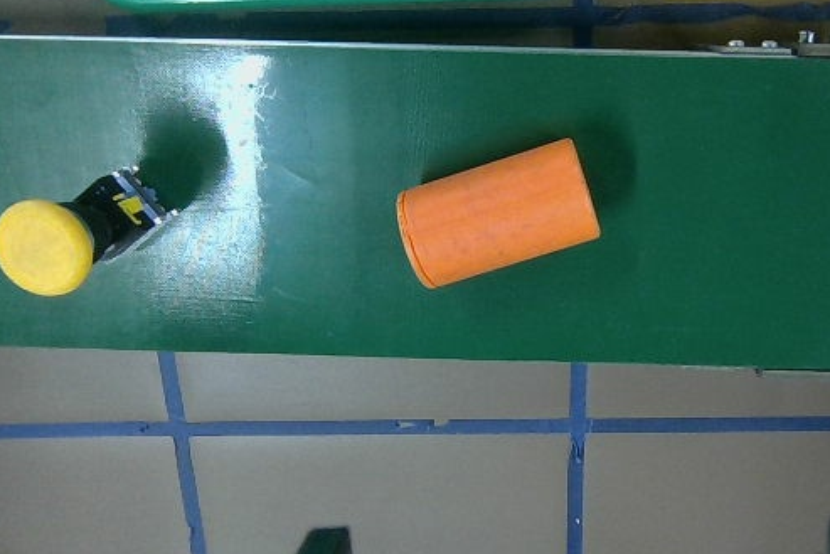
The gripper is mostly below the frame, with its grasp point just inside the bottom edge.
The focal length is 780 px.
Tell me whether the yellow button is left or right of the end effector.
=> left
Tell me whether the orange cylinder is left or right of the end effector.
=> left
